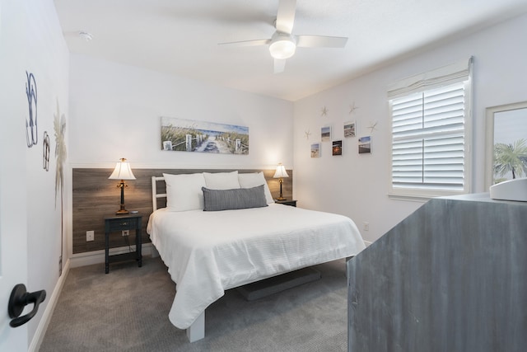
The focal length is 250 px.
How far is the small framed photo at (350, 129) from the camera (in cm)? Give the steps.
Edge pixels: (349, 122), (349, 137)
Actual size ~ 22.7 cm
Apparent size = 137 - 122 = 15 px
Depth = focal length * actual size / apparent size = 250 * 22.7 / 15 = 378.3 cm
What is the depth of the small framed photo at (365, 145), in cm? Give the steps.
Edge pixels: (364, 136), (364, 153)
Actual size ~ 24.7 cm
Apparent size = 153 - 136 = 17 px
Depth = focal length * actual size / apparent size = 250 * 24.7 / 17 = 363.2 cm
